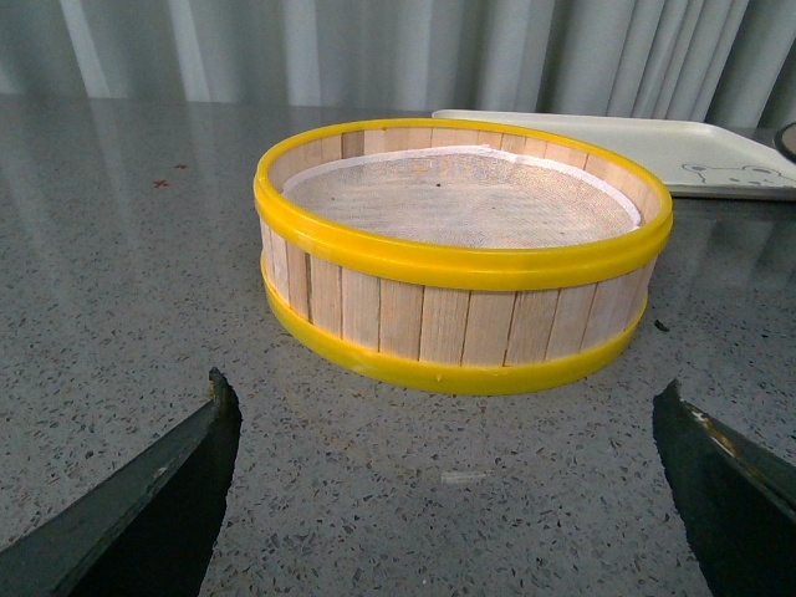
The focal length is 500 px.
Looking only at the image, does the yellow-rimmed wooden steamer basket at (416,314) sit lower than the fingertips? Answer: no
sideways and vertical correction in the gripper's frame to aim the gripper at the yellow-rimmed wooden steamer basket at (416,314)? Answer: 0.1 centimetres left, 3.0 centimetres down
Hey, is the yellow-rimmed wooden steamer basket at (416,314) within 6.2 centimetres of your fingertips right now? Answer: no
